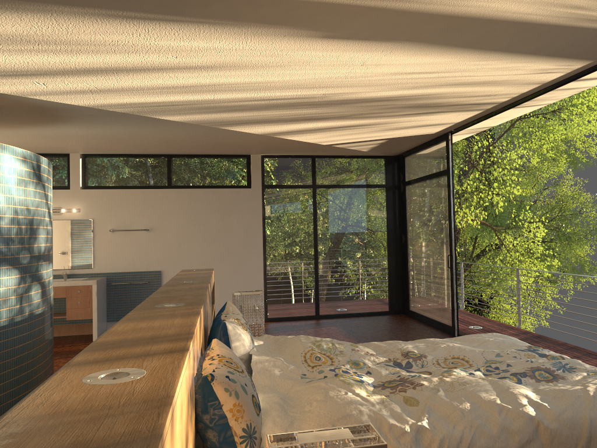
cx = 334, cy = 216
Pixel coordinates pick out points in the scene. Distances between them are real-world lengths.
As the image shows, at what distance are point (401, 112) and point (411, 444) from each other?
3.04 metres

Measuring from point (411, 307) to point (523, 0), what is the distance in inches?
236

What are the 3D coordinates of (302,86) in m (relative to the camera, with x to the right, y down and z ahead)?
(-0.18, -0.73, 2.90)

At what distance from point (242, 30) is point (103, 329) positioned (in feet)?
19.8

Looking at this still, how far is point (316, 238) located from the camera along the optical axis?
25.7 ft

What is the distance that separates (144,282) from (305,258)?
2.31 m

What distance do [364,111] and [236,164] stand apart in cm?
399

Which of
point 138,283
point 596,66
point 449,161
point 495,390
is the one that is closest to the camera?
point 495,390

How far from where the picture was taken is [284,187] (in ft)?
25.4

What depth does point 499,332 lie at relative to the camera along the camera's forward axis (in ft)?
21.0

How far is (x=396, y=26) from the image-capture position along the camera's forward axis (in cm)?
220

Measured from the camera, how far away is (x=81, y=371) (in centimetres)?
127

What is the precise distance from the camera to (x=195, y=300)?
2.63 m

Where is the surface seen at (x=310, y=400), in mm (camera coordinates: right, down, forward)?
(-97, 732, 2049)

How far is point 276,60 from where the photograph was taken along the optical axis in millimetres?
2374

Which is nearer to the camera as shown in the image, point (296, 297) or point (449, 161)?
point (449, 161)

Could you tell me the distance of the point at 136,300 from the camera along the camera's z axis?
7.14 m

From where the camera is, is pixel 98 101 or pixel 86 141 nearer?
pixel 98 101

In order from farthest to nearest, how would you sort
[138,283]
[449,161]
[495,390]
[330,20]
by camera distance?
[138,283]
[449,161]
[495,390]
[330,20]

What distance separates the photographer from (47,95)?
2.29 m

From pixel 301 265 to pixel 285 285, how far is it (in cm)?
38

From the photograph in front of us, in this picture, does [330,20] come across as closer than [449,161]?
Yes

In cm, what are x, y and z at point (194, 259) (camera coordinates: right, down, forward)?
(-200, 62, 734)
